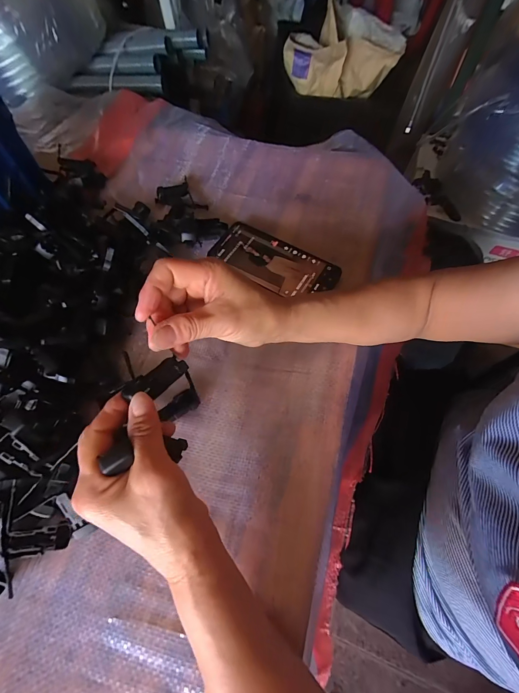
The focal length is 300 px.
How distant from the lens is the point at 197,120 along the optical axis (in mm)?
569

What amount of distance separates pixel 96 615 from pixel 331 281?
0.40m

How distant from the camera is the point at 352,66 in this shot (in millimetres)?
904

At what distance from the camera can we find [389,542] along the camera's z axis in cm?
36.4

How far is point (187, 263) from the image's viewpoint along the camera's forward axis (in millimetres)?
221

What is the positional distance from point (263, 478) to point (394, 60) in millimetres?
1269

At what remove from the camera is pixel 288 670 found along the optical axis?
20.0cm

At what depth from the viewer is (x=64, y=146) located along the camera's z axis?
0.53 meters

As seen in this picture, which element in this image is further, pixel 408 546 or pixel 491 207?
pixel 491 207

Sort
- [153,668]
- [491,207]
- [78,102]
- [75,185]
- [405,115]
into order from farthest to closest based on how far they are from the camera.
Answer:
1. [405,115]
2. [491,207]
3. [78,102]
4. [75,185]
5. [153,668]

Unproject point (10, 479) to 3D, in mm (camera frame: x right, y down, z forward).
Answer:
(-220, 117, 266)

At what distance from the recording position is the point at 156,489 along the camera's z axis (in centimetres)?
18.0

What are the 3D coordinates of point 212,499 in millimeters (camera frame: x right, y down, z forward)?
(-44, 143, 282)

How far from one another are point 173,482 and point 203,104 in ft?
3.90

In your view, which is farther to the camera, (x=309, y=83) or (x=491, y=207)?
(x=309, y=83)

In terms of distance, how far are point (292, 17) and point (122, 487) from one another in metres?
1.82

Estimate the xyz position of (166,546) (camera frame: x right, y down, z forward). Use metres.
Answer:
(-0.055, 0.118, 0.179)

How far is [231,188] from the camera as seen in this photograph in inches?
18.64

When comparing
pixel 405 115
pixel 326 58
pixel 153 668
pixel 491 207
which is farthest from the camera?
pixel 405 115

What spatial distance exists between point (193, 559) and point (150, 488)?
0.05 meters

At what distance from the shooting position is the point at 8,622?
24.8cm

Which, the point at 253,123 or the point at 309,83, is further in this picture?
the point at 253,123

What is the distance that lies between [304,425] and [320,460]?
0.04 meters
